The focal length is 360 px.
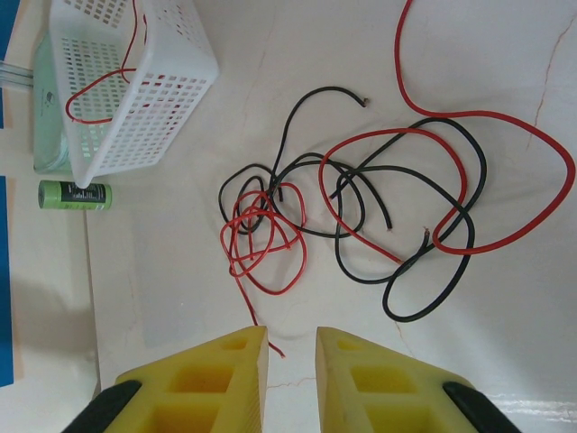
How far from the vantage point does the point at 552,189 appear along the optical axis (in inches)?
7.68

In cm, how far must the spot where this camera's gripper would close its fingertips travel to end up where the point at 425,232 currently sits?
17.7

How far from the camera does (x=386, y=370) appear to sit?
2.82 inches

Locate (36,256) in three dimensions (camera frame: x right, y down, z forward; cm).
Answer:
(-52.6, 8.4, 73.8)

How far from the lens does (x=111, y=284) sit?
65.7 cm

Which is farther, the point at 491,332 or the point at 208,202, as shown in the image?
the point at 208,202

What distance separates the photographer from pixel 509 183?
0.209 m

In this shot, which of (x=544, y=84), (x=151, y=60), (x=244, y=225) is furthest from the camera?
(x=244, y=225)

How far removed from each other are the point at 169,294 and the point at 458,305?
1.276 ft

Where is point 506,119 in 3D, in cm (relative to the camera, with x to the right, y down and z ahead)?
(12.6, -5.6, 20.1)

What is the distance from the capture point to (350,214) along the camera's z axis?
289 mm

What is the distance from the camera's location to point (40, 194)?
23.65 inches

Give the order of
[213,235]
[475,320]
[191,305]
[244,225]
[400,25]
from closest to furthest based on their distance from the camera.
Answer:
1. [475,320]
2. [400,25]
3. [244,225]
4. [213,235]
5. [191,305]

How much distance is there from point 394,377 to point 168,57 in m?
0.347

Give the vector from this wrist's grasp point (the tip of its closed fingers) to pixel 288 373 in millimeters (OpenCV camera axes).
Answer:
(1, 115, 242)

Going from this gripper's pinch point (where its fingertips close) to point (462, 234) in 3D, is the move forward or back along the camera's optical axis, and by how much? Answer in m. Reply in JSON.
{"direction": "forward", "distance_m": 0.134}

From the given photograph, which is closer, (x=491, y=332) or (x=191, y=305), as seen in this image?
(x=491, y=332)

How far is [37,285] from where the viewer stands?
0.726 metres

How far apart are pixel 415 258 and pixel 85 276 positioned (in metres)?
0.779

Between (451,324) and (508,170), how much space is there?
10.4 centimetres

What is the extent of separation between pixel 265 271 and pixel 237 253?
1.77 inches

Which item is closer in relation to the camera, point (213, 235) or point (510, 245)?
point (510, 245)

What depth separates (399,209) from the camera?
0.258 meters

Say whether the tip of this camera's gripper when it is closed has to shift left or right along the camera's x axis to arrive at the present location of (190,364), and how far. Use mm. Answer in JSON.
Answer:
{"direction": "left", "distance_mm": 21}

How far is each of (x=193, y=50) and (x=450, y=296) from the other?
34.0 cm

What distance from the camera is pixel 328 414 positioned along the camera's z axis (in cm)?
6.9

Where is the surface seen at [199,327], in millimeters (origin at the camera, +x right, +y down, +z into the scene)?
(-110, 139, 445)
